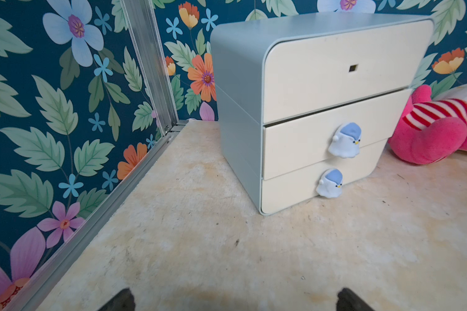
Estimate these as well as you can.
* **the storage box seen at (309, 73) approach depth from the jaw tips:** 0.116 metres
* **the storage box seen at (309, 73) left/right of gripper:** right
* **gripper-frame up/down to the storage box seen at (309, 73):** 0.084 metres up
